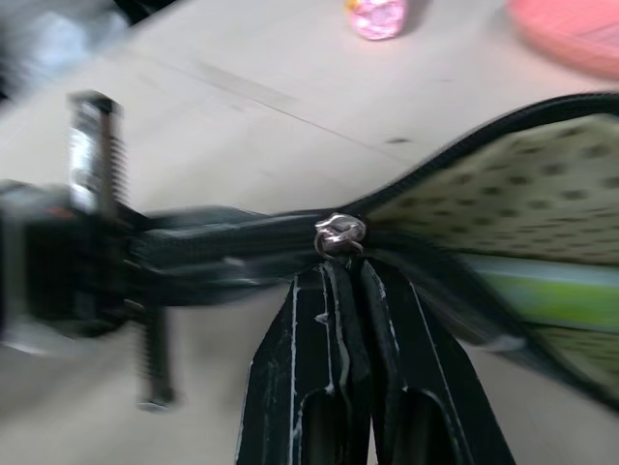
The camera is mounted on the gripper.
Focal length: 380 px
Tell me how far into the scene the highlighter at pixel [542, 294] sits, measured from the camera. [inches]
about 3.9 in
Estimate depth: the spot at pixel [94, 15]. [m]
about 0.797 m
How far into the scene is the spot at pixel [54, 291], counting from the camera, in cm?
about 10.9 cm
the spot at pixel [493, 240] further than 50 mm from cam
yep
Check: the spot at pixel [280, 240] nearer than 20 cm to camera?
yep
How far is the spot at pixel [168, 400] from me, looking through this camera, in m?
about 0.153 m
